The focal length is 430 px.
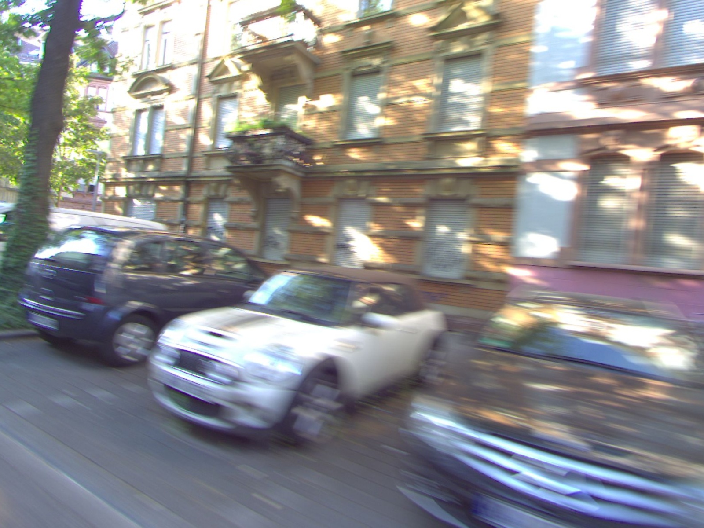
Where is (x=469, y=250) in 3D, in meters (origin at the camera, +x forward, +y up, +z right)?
(10.17, 0.32, 2.79)

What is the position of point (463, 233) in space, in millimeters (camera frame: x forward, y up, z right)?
(10437, 699, 2710)

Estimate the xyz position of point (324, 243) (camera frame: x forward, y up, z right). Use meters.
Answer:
(12.53, 0.58, -0.77)

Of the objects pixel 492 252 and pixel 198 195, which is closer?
pixel 492 252

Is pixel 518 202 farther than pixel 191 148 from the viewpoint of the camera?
No

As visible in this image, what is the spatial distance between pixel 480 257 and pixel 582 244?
2159 mm

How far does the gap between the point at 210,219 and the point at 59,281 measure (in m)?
10.8

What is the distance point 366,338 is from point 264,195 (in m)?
10.6

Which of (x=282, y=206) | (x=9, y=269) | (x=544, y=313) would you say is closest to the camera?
(x=544, y=313)

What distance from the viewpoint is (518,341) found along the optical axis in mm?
4133

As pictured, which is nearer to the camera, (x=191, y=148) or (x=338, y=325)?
(x=338, y=325)

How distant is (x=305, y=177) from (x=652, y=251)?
891 cm

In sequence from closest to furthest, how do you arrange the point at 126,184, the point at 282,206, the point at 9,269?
the point at 9,269 < the point at 282,206 < the point at 126,184

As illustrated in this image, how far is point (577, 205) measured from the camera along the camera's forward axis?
8.84m

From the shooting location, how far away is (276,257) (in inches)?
543

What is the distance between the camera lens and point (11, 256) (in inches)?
263

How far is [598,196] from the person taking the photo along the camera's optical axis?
8805 mm

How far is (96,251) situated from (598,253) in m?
8.96

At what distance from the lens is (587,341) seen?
18.6 ft

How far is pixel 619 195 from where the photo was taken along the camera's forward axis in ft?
28.3

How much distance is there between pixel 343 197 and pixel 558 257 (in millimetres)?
5892

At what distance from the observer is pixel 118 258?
5.08m

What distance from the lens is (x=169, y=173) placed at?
16545 millimetres
